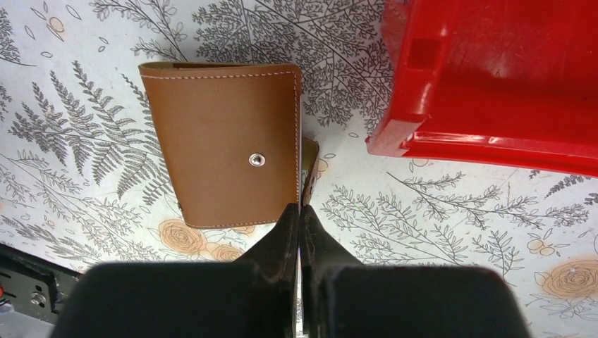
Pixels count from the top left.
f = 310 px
1. Is the surface at column 90, row 136 less than 38 cm out from the lens?
yes
2. Which is further off, the surface at column 15, row 155 or the surface at column 309, row 254?
the surface at column 15, row 155
3. What's the z-distance of the surface at column 11, row 144 from the camera?
21.6 cm
4. For the surface at column 475, row 144 and the surface at column 226, row 105, whose distance to the camera is larger?
the surface at column 226, row 105
5. What's the distance from my viewpoint to the surface at column 31, row 295?
31.9 cm
6. Estimate the true distance between the surface at column 31, row 295 and the surface at column 309, row 254.
38.6 cm
7. The surface at column 15, row 155 and the surface at column 90, row 136: distance?
7.3 cm
